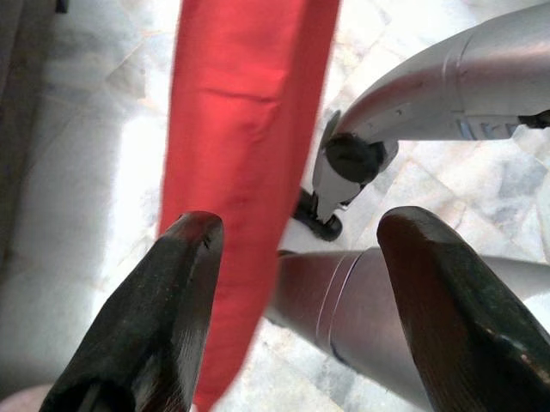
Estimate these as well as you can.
Which of these is closer to the viewer: the surface at column 368, row 101 or the surface at column 339, row 70?
Answer:
The surface at column 368, row 101 is the nearer one.
Which of these is closer to the viewer: the surface at column 526, row 220 or the surface at column 442, row 109?
Answer:
The surface at column 442, row 109 is the nearer one.
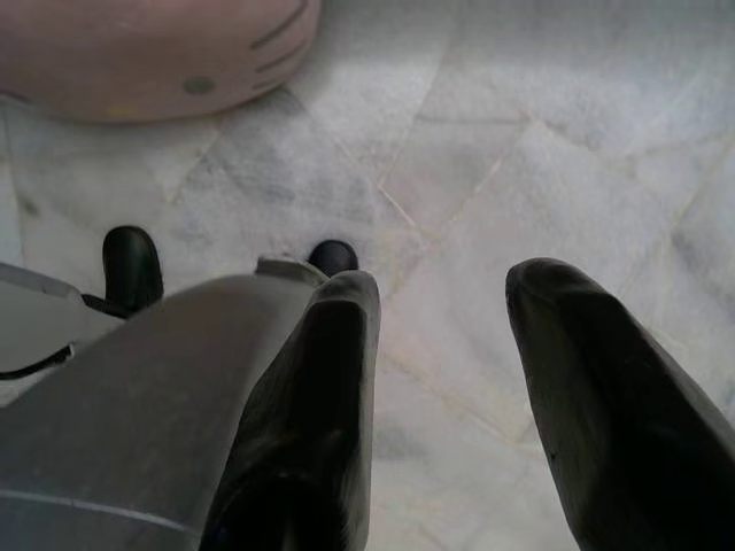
Which of these is closer to the viewer: the surface at column 595, row 46 or the pillow at column 148, row 52?
Answer:
The pillow at column 148, row 52 is the nearer one.
